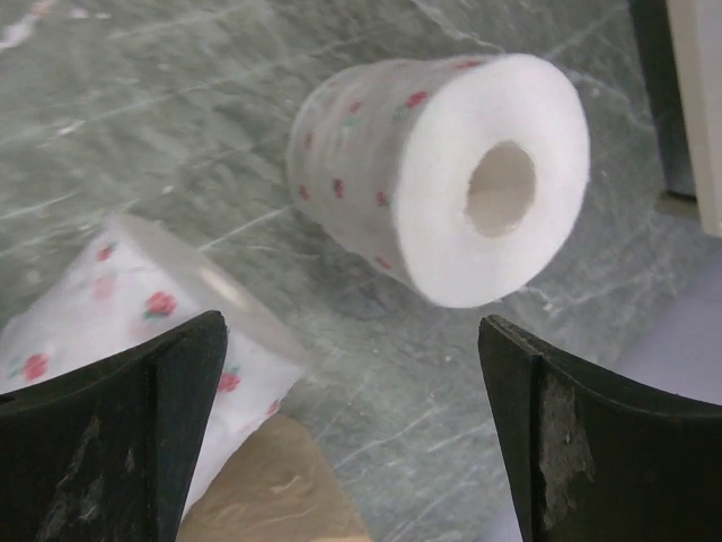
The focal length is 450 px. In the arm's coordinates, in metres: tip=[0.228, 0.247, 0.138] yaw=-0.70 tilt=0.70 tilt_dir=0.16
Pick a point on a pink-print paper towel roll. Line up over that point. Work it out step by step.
Pink-print paper towel roll: at (442, 168)
Spot straight below the gripper: (254, 223)
Offset right in the image: about 0.044 m
Offset up in the image: about 0.045 m
Image right, in the arm's axes = (cos(yaw), sin(yaw)) = (cos(-0.70), sin(-0.70)) = (0.765, -0.644)
Image up, in the arm's axes = (-sin(yaw), cos(yaw)) = (0.644, 0.765)
Move = offset right * image right + offset up * image up = 0.044 * (0.765, -0.644) + 0.045 * (0.644, 0.765) = (0.063, 0.006) m
Goal = tip + move = (0.228, 0.247) + (0.063, 0.006) = (0.291, 0.253) m
Length of the move = sqrt(0.063^2 + 0.006^2) = 0.063 m
Already lined up (within 0.02 m)? 0.063 >= 0.02, so no
